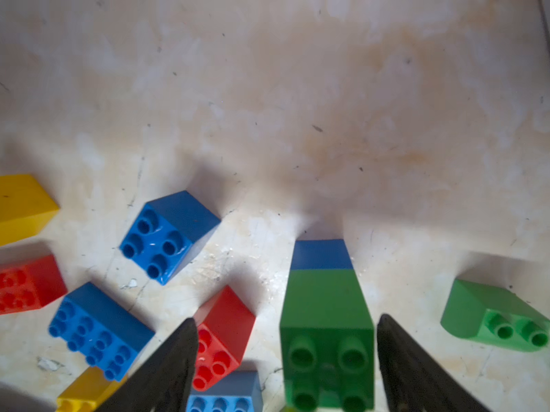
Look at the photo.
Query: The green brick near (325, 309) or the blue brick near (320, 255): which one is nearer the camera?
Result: The green brick is closer to the camera.
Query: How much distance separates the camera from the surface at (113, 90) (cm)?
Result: Estimated at 15.1 centimetres.
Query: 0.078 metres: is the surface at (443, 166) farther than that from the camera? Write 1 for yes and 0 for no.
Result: 1
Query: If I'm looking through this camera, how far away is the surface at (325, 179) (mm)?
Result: 142 millimetres or so.
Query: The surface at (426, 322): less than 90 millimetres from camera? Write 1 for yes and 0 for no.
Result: 0
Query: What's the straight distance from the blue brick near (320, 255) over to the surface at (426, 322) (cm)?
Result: Around 9.3 centimetres, point to point.
